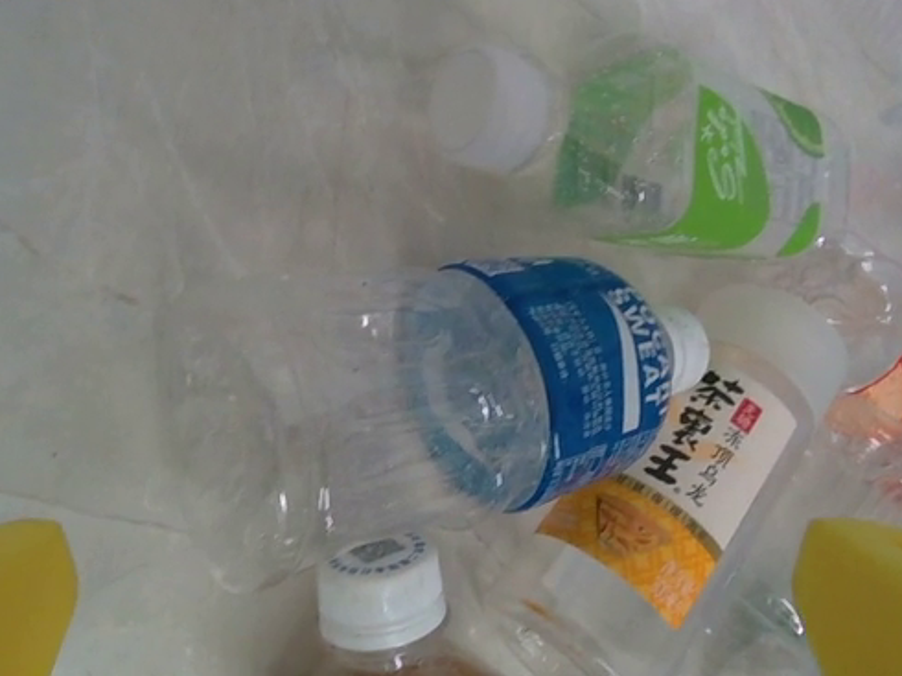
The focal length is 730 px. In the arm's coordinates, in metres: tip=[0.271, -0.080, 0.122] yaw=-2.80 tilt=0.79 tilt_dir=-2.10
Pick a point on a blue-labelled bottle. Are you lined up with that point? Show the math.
Blue-labelled bottle: at (346, 409)
Going straight down, the gripper lands at: (188, 448)
Gap right in the image ≈ 0.019 m
Gap up in the image ≈ 0.011 m
Image right, in the arm's axes = (cos(yaw), sin(yaw)) = (cos(-2.80), sin(-2.80)) = (-0.942, -0.335)
Image up, in the arm's axes = (-sin(yaw), cos(yaw)) = (0.335, -0.942)
Move = gap right * image right + gap up * image up = 0.019 * (-0.942, -0.335) + 0.011 * (0.335, -0.942) = (-0.014, -0.017) m
Target = tip + move = (0.271, -0.080) + (-0.014, -0.017) = (0.257, -0.097) m
Length of the move = sqrt((-0.014)^2 + (-0.017)^2) = 0.022 m
Lined up (within 0.02 m)? 0.022 >= 0.02, so no
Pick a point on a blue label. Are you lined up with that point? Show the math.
Blue label: at (595, 336)
Going straight down, the gripper lands at: (188, 448)
Gap right in the image ≈ 0.085 m
Gap up in the image ≈ 0.023 m
Image right, in the arm's axes = (cos(yaw), sin(yaw)) = (cos(-2.80), sin(-2.80)) = (-0.942, -0.335)
Image up, in the arm's axes = (-sin(yaw), cos(yaw)) = (0.335, -0.942)
Move = gap right * image right + gap up * image up = 0.085 * (-0.942, -0.335) + 0.023 * (0.335, -0.942) = (-0.072, -0.050) m
Target = tip + move = (0.271, -0.080) + (-0.072, -0.050) = (0.199, -0.130) m
Length of the move = sqrt((-0.072)^2 + (-0.050)^2) = 0.088 m
Lined up (within 0.02 m)? 0.088 >= 0.02, so no
